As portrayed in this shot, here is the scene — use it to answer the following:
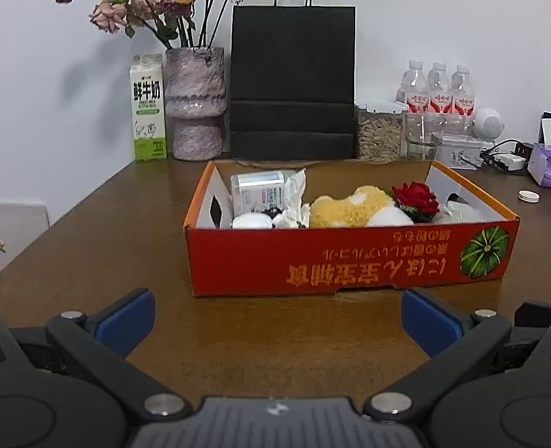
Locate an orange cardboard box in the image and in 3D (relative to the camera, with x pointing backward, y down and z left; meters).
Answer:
(350, 263), at (-0.346, 0.036, -0.067)

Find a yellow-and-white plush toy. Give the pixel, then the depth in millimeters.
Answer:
(355, 209), 420 millimeters

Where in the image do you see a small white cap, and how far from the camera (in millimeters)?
(529, 197), 587 millimeters

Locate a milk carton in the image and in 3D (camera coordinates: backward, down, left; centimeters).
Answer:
(148, 107), at (-78.9, -25.0, 27.8)

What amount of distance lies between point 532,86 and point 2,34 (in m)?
1.472

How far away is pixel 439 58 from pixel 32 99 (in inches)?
42.14

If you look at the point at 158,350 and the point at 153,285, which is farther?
the point at 153,285

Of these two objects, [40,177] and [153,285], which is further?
[40,177]

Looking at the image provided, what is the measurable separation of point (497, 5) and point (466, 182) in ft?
2.115

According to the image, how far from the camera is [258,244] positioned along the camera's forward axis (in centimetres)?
33.2

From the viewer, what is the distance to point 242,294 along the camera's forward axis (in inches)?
14.05

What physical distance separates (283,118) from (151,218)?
37.4 centimetres

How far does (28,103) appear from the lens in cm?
88.2

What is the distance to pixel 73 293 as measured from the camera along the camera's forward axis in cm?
35.6

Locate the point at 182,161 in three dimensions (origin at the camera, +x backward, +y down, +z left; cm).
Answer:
(-82.5, -13.5, 20.5)

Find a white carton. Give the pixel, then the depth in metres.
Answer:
[257, 190], 0.473 metres

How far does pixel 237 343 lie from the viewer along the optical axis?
303mm

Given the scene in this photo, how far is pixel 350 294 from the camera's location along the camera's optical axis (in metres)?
0.361

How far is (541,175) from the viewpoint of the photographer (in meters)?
0.668

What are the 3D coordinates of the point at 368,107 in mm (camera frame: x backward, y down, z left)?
(-763, -240, -193)

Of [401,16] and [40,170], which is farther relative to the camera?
[40,170]

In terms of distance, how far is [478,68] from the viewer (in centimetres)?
80.9

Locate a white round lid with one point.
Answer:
[250,220]
